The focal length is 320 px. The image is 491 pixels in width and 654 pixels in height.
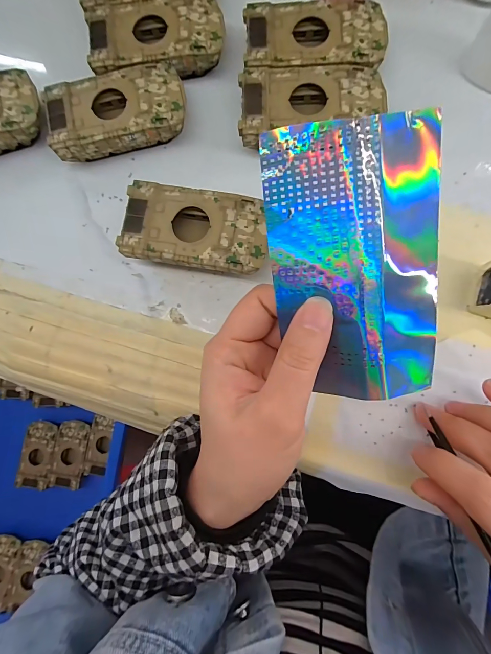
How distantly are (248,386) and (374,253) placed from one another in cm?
8.4

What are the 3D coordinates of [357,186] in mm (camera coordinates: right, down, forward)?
(46, -57, 129)

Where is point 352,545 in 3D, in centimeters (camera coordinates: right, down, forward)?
(10.6, 21.7, 31.4)

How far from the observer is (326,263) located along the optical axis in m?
0.14

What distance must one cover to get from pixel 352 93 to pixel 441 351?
18.1 cm

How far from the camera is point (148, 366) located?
8.30 inches

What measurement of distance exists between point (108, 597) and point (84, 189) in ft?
0.95

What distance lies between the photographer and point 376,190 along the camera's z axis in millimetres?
129

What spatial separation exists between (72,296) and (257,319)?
0.493 feet

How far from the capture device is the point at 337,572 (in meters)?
0.29

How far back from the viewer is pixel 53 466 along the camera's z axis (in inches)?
18.96

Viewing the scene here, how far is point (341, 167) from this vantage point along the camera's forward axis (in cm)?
12.8

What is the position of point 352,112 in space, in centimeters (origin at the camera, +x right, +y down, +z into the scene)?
(7.1, -14.2, 21.0)

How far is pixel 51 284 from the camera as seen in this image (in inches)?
9.12

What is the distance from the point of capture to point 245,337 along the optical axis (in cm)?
15.8

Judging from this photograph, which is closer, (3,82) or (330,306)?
(330,306)

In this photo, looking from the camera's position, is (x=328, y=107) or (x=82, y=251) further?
(x=82, y=251)

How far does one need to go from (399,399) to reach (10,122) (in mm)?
330

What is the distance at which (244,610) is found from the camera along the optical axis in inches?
7.79

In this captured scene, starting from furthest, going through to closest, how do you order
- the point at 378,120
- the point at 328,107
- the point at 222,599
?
1. the point at 328,107
2. the point at 222,599
3. the point at 378,120

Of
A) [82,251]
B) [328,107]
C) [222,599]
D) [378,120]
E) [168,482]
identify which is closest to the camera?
[378,120]

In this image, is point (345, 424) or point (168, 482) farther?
point (345, 424)

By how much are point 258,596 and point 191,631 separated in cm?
6.0
